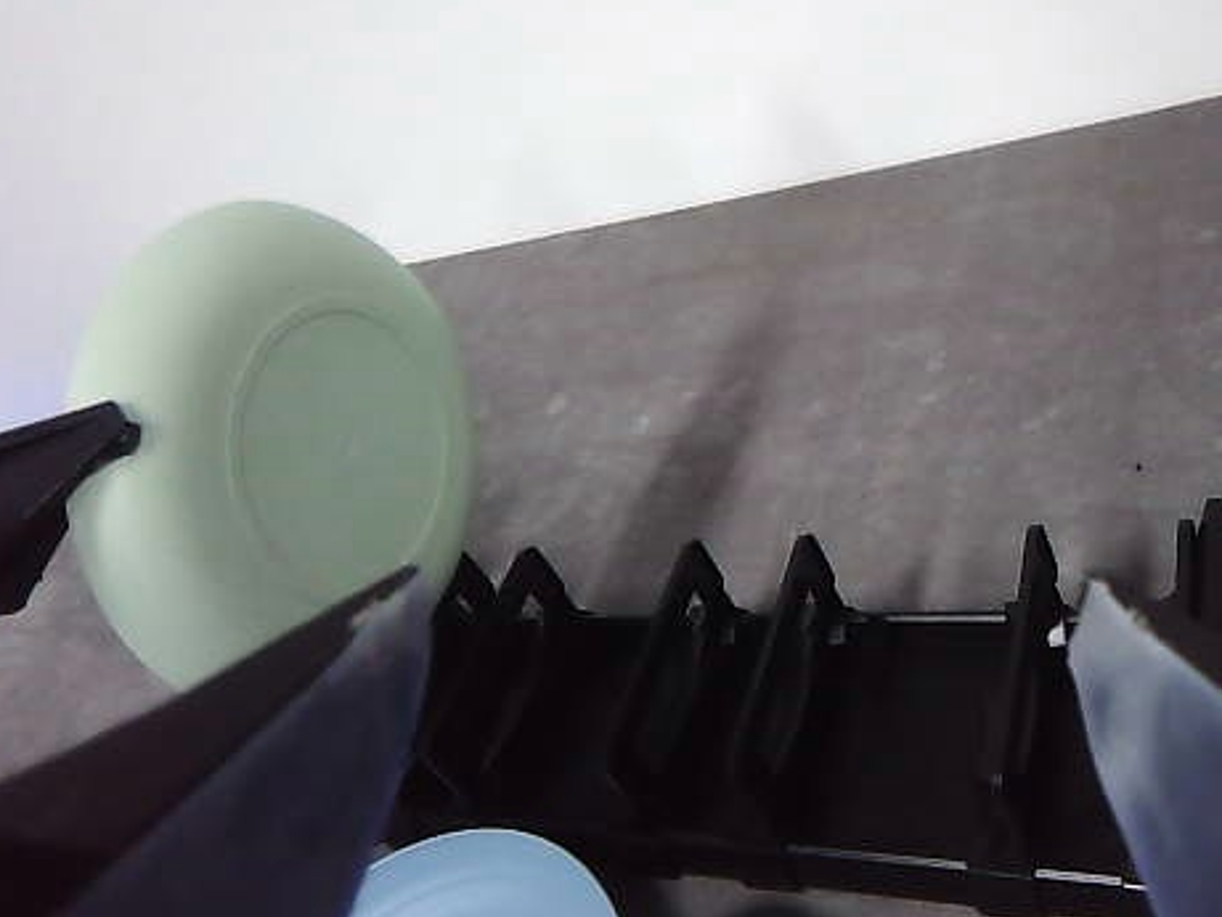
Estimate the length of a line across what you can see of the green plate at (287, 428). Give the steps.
True size ≈ 15.1 cm
Edge pixels: (81, 490), (457, 355)
Size in pixels = √((457 − 81)² + (490 − 355)²) = 400 px
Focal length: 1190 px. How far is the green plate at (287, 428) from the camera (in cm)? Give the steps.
Distance = focal length × true size / size in pixels = 1190 × 15.1 / 400 = 44.9 cm
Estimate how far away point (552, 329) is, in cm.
84.1
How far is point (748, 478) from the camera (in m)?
0.64
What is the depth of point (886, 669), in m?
0.50
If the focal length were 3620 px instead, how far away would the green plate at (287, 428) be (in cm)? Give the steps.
Distance = focal length × true size / size in pixels = 3620 × 15.1 / 400 = 136.7 cm
